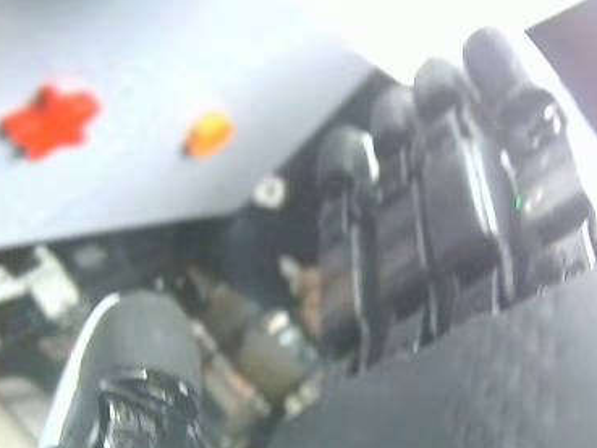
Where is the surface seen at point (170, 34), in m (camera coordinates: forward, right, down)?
(0.416, -0.091, -0.137)

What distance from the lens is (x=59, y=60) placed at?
1.202ft

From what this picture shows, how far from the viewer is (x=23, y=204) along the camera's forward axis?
47.2cm

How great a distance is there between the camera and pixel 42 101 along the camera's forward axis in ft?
1.267

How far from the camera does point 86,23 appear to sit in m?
0.356

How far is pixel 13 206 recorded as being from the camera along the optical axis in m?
0.465

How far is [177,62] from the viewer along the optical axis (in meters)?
0.448

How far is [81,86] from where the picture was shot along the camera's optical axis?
40.1 centimetres

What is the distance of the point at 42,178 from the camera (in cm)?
46.3

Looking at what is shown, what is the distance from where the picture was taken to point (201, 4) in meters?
0.409
